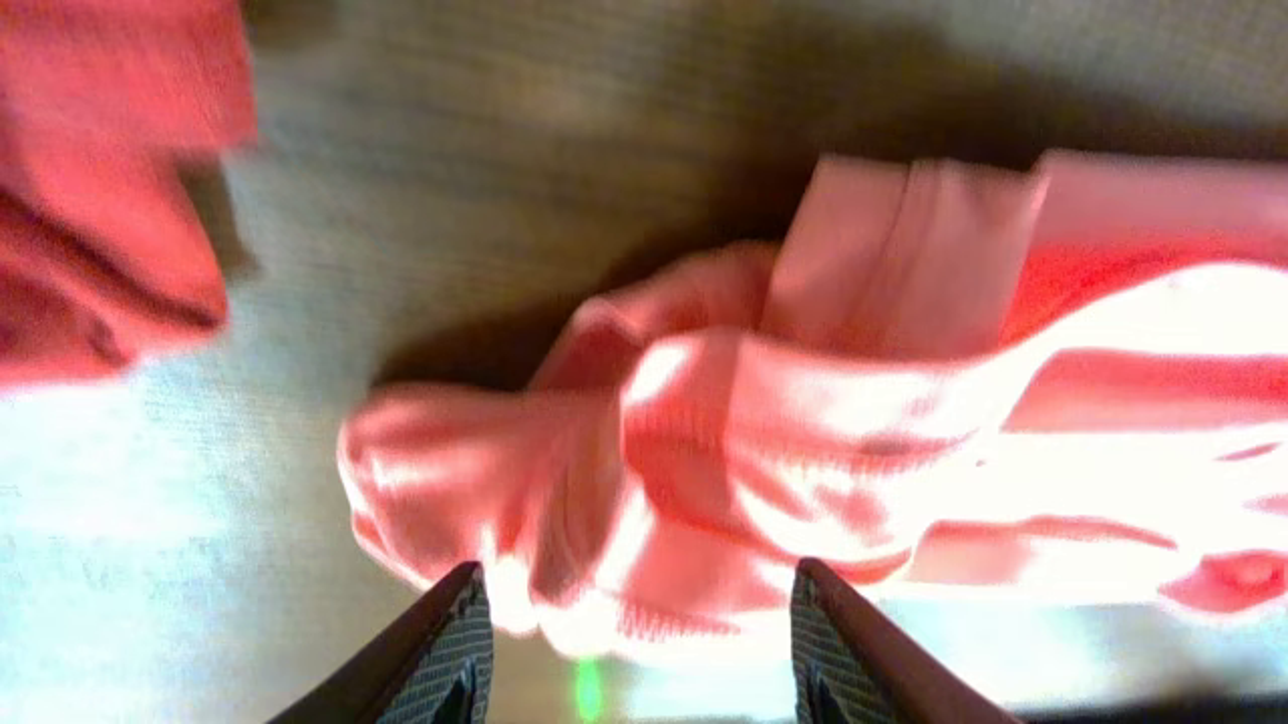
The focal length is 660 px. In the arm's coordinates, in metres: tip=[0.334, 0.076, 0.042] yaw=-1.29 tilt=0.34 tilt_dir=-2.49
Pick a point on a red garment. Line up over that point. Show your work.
Red garment: at (127, 103)
Spot straight below the gripper: (621, 441)
Gap right in the image ≈ -0.053 m
Gap up in the image ≈ 0.060 m
Image right, in the arm's axes = (cos(yaw), sin(yaw)) = (cos(-1.29), sin(-1.29)) = (0.277, -0.961)
Image up, in the arm's axes = (-sin(yaw), cos(yaw)) = (0.961, 0.277)
Move = gap right * image right + gap up * image up = -0.053 * (0.277, -0.961) + 0.060 * (0.961, 0.277) = (0.043, 0.068) m
New position = tip + move = (0.334, 0.076) + (0.043, 0.068) = (0.377, 0.144) m
Length of the move = sqrt(0.043^2 + 0.068^2) = 0.080 m
Lined up already (within 0.02 m)? 0.080 >= 0.02, so no
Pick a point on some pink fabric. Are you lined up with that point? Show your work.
Pink fabric: at (950, 399)
Spot straight below the gripper: (621, 441)
Gap right in the image ≈ 0.052 m
Gap up in the image ≈ 0.016 m
Image right, in the arm's axes = (cos(yaw), sin(yaw)) = (cos(-1.29), sin(-1.29)) = (0.277, -0.961)
Image up, in the arm's axes = (-sin(yaw), cos(yaw)) = (0.961, 0.277)
Move = gap right * image right + gap up * image up = 0.052 * (0.277, -0.961) + 0.016 * (0.961, 0.277) = (0.030, -0.046) m
New position = tip + move = (0.334, 0.076) + (0.030, -0.046) = (0.364, 0.030) m
Length of the move = sqrt(0.030^2 + (-0.046)^2) = 0.055 m
Lined up (within 0.02 m)? 0.055 >= 0.02, so no
